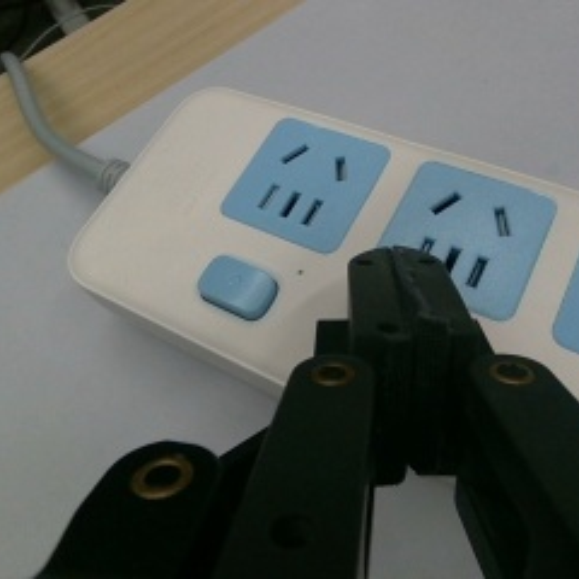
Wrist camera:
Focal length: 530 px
Please compute the straight-line distance between the blue button at 240,290 and the power strip at 498,288. Round it.

Around 6 cm.

Camera-to-blue button at 240,290 range? Round it.

Depth: 12 cm.

So how far away from us is the power strip at 498,288 in this picture? Round it.

11 cm.

